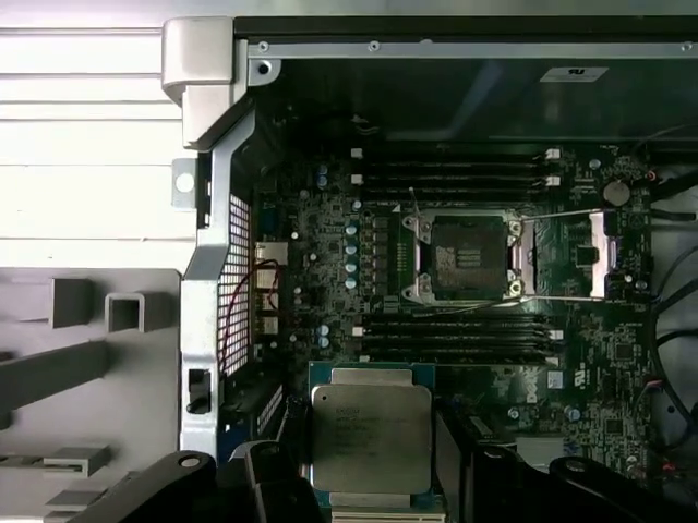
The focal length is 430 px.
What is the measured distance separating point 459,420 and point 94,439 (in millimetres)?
344

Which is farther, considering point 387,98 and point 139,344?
point 139,344

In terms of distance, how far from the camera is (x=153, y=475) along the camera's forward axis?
0.305 feet

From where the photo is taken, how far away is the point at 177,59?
0.638 ft

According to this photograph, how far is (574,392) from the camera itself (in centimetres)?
33.3

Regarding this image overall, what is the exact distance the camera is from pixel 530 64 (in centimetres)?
21.3

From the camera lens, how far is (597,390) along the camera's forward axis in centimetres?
33.3

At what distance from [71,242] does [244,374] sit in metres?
0.21

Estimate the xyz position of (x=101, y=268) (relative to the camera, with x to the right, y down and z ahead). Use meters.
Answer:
(-0.206, -0.001, 0.361)

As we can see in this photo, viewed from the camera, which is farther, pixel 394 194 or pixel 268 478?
pixel 394 194

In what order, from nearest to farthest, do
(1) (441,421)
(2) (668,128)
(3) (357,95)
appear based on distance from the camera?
(1) (441,421)
(3) (357,95)
(2) (668,128)

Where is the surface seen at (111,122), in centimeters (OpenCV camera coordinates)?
(-20.1, -12.6, 36.7)

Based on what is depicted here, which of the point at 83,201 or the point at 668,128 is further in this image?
the point at 83,201

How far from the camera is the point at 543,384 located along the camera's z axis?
33.4 centimetres

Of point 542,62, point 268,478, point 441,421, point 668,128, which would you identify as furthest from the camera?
point 668,128

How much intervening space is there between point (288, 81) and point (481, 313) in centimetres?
21.9

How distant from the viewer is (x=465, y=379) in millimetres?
335

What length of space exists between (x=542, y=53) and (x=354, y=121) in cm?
13.7

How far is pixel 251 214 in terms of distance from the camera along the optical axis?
308 mm

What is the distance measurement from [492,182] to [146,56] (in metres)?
0.31

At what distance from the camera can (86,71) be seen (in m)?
0.37

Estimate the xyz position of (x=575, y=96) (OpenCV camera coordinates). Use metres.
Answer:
(0.136, -0.103, 0.254)

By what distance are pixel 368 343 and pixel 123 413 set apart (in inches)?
8.39
